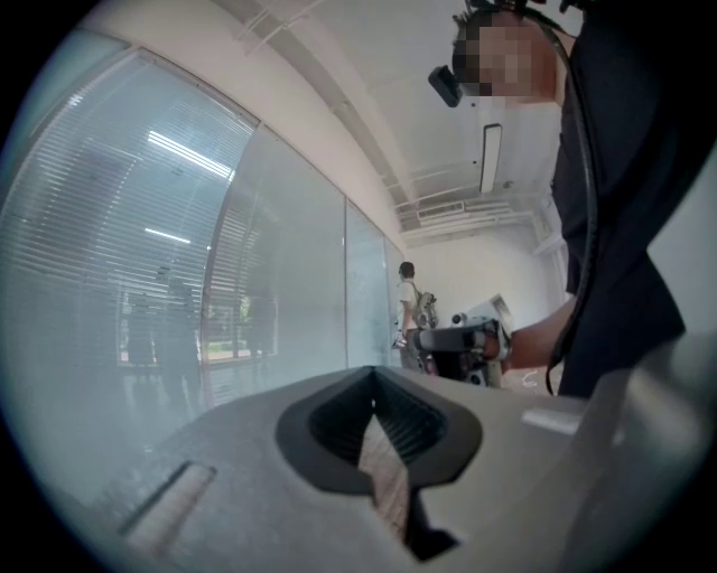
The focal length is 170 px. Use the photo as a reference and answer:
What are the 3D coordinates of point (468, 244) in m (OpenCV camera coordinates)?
(2.122, -0.782, 3.006)

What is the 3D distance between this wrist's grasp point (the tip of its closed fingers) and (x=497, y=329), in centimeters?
21.4

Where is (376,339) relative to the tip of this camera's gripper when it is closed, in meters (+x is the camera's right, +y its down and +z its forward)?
(0.160, 0.583, 1.747)

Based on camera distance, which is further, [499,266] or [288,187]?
[499,266]

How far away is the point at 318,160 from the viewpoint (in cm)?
128.5

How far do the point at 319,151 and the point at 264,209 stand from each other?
0.932 m

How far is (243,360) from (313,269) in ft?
2.331

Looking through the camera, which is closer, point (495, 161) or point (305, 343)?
point (305, 343)

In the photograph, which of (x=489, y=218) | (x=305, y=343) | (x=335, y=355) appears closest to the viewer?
(x=305, y=343)

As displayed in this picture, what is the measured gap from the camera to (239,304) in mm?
687

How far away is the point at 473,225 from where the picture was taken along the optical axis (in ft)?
8.797

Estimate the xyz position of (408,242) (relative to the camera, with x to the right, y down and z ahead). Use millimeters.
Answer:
(994, -896, 3524)

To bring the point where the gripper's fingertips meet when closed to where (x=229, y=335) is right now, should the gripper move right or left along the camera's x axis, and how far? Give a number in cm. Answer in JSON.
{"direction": "left", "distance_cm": 59.9}

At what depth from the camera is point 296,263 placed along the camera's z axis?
1.026 m

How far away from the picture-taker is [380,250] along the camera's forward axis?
226.1 centimetres

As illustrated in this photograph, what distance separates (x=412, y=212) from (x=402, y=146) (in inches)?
58.72

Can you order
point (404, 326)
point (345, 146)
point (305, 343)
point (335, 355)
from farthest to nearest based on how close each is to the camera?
point (345, 146)
point (404, 326)
point (335, 355)
point (305, 343)

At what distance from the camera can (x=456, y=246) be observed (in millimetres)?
3115

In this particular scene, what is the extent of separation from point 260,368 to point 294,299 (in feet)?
1.418

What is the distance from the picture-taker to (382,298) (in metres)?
2.121

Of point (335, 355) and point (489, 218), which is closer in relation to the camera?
point (335, 355)

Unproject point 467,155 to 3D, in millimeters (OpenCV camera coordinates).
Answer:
(1586, -1943, 1933)

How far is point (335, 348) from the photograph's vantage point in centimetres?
124.0

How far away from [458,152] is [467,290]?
2.303m

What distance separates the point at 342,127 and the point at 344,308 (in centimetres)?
227.4

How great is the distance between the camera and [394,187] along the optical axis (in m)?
2.862

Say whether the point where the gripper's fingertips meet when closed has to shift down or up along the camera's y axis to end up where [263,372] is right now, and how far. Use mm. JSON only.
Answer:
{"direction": "down", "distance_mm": 399}
